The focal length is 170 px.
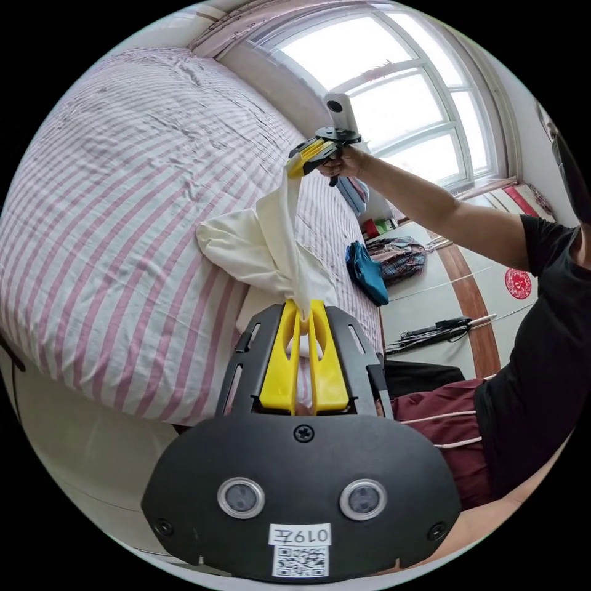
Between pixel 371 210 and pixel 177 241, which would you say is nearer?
pixel 177 241

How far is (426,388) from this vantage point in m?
0.795

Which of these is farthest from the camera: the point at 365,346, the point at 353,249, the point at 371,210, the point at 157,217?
the point at 371,210

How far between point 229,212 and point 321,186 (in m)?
0.689

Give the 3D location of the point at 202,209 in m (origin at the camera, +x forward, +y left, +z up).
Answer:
(0.235, 0.159, 0.146)

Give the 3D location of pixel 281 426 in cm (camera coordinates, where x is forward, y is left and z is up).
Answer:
(4.8, 0.6, -4.2)

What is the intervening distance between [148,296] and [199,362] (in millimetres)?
95

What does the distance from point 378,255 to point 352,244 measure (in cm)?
74.1

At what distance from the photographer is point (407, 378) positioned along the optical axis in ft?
2.934

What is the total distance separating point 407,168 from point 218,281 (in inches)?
88.82

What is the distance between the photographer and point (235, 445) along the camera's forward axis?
0.041 meters

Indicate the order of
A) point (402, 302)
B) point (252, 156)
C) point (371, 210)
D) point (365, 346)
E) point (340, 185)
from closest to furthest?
point (365, 346) < point (252, 156) < point (340, 185) < point (402, 302) < point (371, 210)

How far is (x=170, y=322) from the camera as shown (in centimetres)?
16.1

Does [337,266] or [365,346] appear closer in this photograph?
[365,346]

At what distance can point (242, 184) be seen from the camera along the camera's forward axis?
327 mm

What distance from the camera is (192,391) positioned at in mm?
154

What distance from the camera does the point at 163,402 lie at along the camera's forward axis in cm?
13.1

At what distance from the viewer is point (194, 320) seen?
0.185 meters

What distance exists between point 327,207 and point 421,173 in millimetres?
1755

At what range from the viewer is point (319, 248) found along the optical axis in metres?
0.521

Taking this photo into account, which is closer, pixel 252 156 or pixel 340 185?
pixel 252 156

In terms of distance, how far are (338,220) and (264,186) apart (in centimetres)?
52.8

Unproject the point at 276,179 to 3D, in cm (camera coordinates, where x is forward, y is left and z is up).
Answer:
(45.2, 6.9, 36.1)
